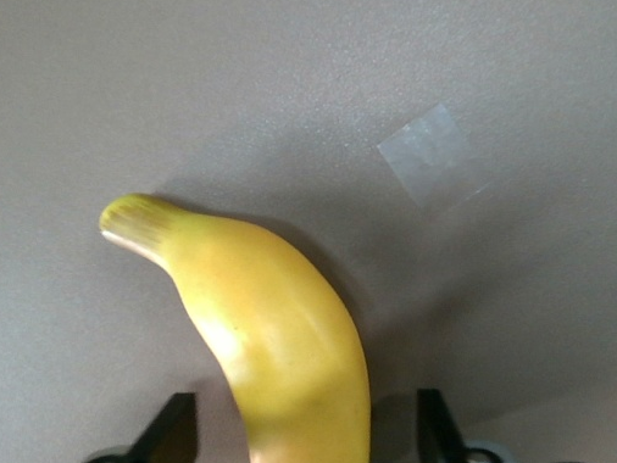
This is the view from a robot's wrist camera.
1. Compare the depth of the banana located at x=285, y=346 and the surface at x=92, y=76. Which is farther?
The surface at x=92, y=76.
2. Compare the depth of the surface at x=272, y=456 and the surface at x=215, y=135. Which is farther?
The surface at x=215, y=135.
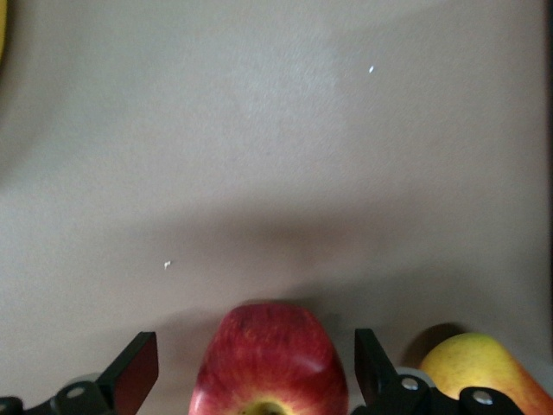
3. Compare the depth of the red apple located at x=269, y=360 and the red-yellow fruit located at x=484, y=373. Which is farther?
The red-yellow fruit.
